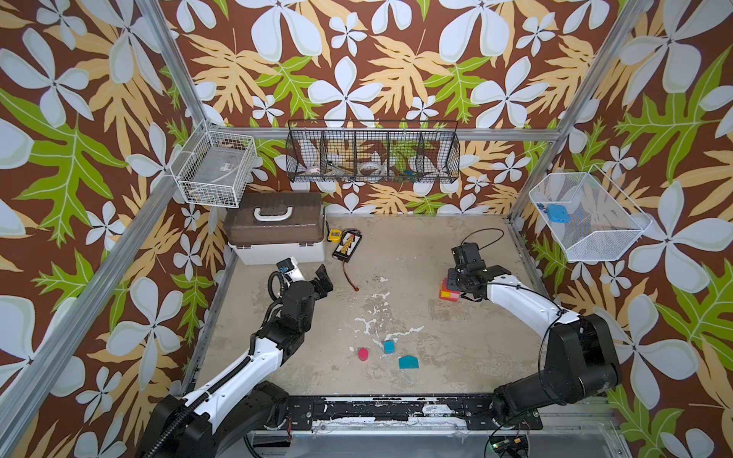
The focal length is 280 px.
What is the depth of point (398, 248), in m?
1.12
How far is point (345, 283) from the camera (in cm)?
102.2
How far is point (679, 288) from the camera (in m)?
0.59
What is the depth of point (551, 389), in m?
0.48
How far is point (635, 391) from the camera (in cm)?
69.3
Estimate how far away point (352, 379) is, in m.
0.82
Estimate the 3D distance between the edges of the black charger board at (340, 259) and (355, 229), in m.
0.15
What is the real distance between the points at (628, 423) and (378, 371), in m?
0.65
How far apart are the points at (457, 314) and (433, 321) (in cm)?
8.9
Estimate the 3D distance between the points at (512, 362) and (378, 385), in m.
0.41
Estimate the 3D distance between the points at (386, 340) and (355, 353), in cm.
10.6
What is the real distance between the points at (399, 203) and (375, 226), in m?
0.15
